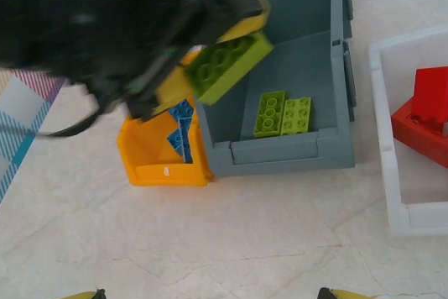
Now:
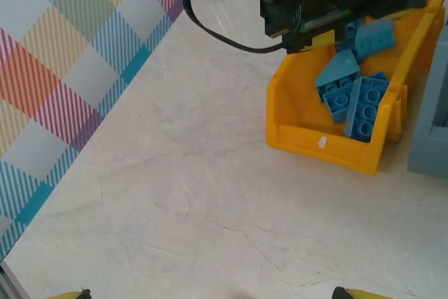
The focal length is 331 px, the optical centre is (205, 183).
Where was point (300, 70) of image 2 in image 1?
[140, 121]
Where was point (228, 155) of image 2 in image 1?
[108, 201]
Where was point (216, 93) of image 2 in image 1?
[92, 155]
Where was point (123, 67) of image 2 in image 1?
[13, 153]
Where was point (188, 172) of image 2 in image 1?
[79, 225]
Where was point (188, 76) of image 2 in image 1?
[68, 147]
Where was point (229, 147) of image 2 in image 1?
[108, 194]
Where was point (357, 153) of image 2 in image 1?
[188, 169]
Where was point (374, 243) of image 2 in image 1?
[218, 232]
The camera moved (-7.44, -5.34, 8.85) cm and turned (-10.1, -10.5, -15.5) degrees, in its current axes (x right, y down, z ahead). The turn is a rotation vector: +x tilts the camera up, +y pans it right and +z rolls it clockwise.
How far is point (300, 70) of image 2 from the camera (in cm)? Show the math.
In image 1: (140, 121)
Lens distortion: small
With the camera's turn undone = (140, 121) rotated by (10.1, 10.5, 15.5) degrees = (227, 52)
Disparity in x = 227 - 300 = -73 px
Pixels from centre = 227 - 205 = 22 px
Depth = (focal length * move right - pixels from centre * move ahead) / disparity = (331 * (-7.44) - 22 * 8.85) / (-73) = (-2462.64 - 194.7) / (-73) = -2657.34 / (-73) = 36.4 cm
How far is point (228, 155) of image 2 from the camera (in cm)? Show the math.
In image 1: (108, 201)
Lens distortion: small
With the camera's turn undone = (108, 201) rotated by (10.1, 10.5, 15.5) degrees = (176, 125)
Disparity in x = 176 - 228 = -52 px
Pixels from centre = 176 - 205 = -29 px
Depth = (focal length * move right - pixels from centre * move ahead) / disparity = (331 * (-7.44) - (-29) * 8.85) / (-52) = (-2462.64 - (-256.65)) / (-52) = -2205.99 / (-52) = 42.4 cm
